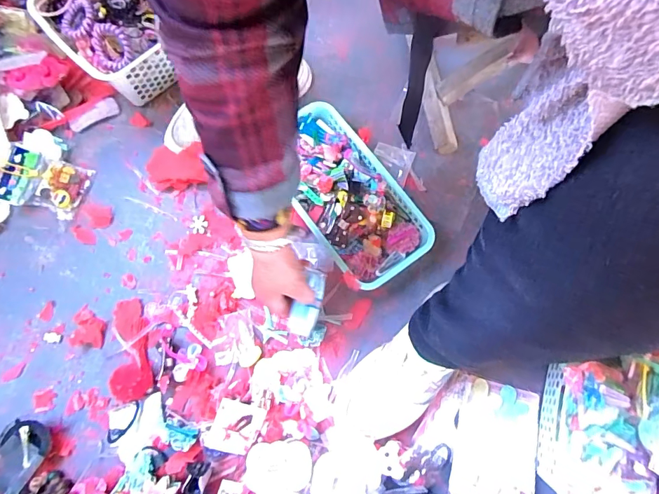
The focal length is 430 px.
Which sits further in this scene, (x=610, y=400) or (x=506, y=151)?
(x=610, y=400)

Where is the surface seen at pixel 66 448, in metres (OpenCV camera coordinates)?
(-0.325, 0.250, 0.535)

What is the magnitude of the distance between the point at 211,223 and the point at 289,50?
337mm

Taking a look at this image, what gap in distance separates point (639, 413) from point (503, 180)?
0.357 meters

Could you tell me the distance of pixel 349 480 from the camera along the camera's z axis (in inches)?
19.27

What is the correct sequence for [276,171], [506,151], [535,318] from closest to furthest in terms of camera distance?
[506,151]
[535,318]
[276,171]

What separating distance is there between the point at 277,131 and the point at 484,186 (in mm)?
210

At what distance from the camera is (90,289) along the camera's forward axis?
23.27 inches

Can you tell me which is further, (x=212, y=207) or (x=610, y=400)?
(x=212, y=207)

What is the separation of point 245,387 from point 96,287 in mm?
249

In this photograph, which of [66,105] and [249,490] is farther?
[66,105]

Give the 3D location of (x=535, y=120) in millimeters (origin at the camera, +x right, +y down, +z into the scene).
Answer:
(88, -54, 180)

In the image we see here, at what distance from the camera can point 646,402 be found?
406 millimetres

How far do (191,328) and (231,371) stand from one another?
0.255ft

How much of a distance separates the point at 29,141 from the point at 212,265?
0.323 meters

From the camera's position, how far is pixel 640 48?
98 millimetres

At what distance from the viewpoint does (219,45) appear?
0.990 ft

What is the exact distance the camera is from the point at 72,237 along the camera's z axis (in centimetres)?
61.8

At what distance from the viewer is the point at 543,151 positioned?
0.606 feet

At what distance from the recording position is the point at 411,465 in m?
0.501

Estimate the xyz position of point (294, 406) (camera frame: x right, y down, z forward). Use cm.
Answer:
(-4.2, 19.0, 50.8)

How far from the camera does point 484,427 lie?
0.523 metres

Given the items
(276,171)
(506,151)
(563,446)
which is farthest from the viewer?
(563,446)
